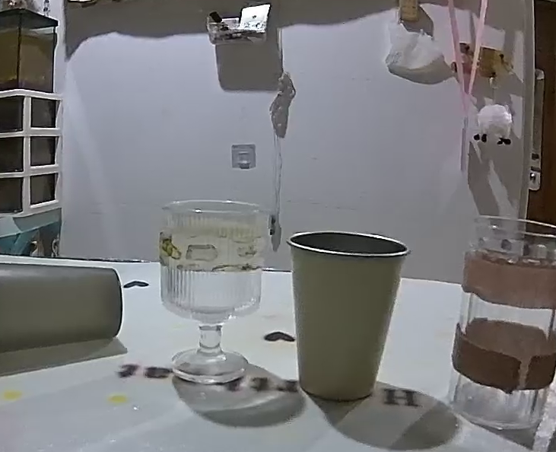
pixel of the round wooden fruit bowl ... round wooden fruit bowl not found
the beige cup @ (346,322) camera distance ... 36cm
